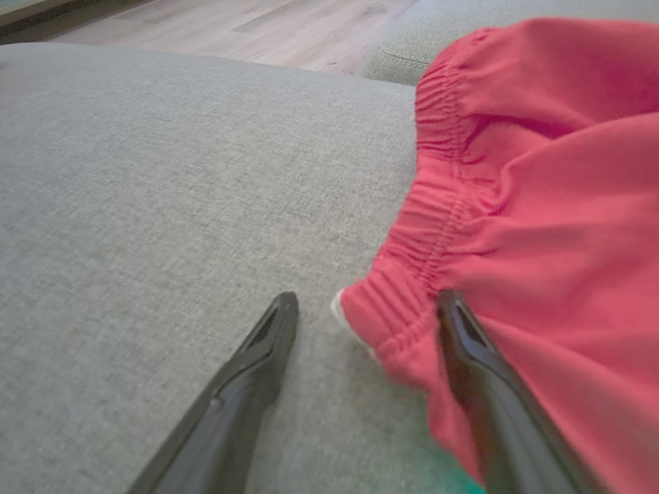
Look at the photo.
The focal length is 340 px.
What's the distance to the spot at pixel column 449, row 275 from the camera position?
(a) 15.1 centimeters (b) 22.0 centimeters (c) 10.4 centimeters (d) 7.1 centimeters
(c)
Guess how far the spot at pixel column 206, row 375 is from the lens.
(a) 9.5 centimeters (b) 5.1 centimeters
(a)
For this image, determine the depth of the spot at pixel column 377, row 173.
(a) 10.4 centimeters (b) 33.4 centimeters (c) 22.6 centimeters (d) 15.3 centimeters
(d)
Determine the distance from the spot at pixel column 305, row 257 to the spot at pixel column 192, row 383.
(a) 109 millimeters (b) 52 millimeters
(b)
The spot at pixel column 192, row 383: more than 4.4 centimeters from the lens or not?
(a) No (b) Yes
(b)
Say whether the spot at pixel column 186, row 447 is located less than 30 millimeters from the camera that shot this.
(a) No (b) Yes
(a)
